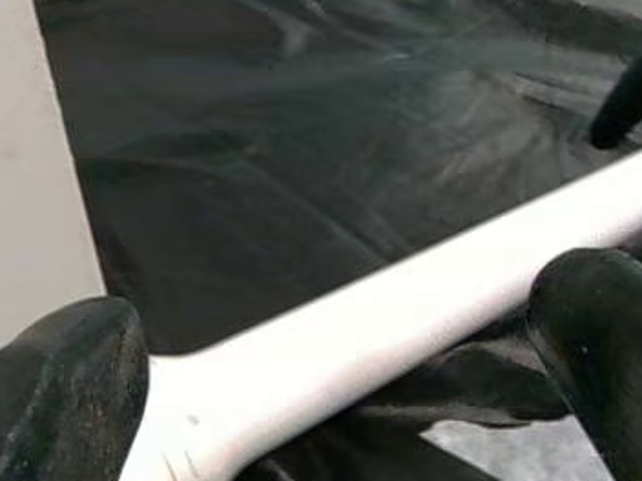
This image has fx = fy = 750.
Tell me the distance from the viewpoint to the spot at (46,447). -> 6.7 cm.
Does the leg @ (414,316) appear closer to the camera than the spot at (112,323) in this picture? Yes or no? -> No.
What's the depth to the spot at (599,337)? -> 9.2 cm.
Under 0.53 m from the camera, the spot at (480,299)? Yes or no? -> Yes.
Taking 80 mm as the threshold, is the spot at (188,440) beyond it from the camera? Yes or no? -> Yes.
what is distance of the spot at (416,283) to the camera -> 23.6 cm.
